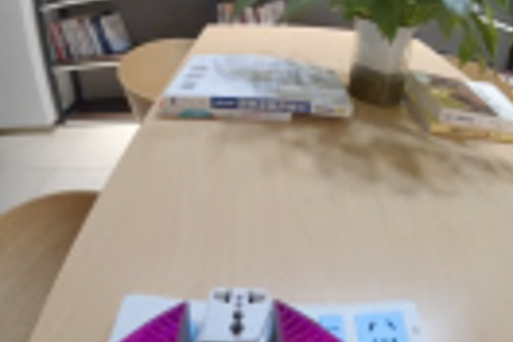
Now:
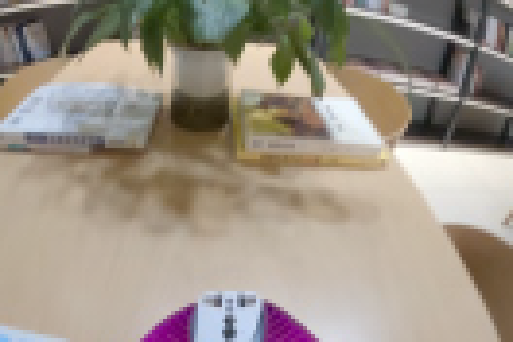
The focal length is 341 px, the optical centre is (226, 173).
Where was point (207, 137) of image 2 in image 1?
[392, 111]
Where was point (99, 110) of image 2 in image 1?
[286, 79]
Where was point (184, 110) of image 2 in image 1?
[370, 85]
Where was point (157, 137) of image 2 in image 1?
[349, 109]
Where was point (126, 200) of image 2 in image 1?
[359, 164]
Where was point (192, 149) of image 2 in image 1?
[387, 121]
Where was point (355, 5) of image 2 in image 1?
hidden
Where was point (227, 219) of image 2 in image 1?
[452, 182]
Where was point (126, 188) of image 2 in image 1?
[352, 154]
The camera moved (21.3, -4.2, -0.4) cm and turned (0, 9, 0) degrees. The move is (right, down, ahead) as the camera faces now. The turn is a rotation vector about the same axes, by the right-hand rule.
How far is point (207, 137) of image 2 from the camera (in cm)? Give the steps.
Match in image 1: (392, 111)
Lens distortion: too large to triangulate
Estimated depth ≈ 51.9 cm
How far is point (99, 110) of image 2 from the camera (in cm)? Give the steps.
Match in image 1: (286, 79)
Lens distortion: too large to triangulate
Estimated depth ≈ 50.5 cm
